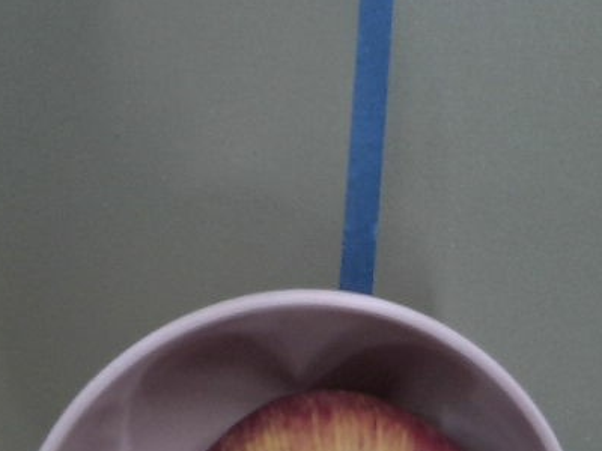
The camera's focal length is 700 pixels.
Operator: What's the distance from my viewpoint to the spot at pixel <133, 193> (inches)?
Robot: 8.0 in
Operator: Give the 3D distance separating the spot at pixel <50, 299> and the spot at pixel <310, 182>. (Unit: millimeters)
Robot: 82 mm
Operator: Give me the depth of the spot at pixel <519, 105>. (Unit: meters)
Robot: 0.208 m
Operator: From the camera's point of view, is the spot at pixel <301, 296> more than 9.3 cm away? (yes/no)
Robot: Yes
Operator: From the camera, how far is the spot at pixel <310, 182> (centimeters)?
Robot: 20.6 cm
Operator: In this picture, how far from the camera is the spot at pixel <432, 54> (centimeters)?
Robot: 20.8 cm
